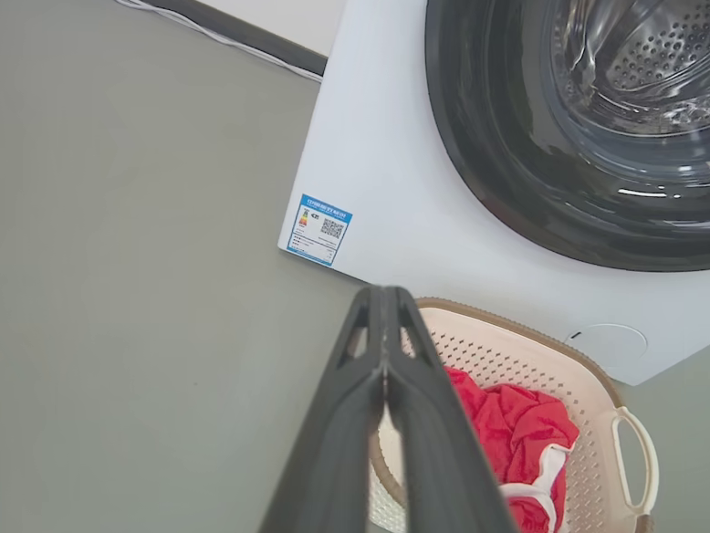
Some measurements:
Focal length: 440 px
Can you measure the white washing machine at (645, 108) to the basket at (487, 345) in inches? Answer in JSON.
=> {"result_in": 12.6}
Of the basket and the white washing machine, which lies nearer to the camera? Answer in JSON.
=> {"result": "white washing machine"}
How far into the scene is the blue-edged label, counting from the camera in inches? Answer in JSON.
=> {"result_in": 23.1}
